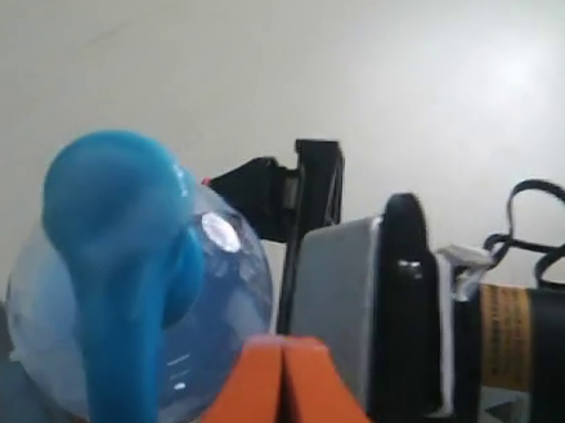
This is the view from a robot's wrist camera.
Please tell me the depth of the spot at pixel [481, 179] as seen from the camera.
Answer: approximately 0.529 m
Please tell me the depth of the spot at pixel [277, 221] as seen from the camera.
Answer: approximately 0.253 m
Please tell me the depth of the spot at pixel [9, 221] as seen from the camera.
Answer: approximately 0.386 m
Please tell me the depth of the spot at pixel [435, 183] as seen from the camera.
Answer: approximately 0.510 m
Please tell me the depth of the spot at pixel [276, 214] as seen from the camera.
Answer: approximately 0.252 m
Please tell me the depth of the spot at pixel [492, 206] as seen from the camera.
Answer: approximately 0.518 m
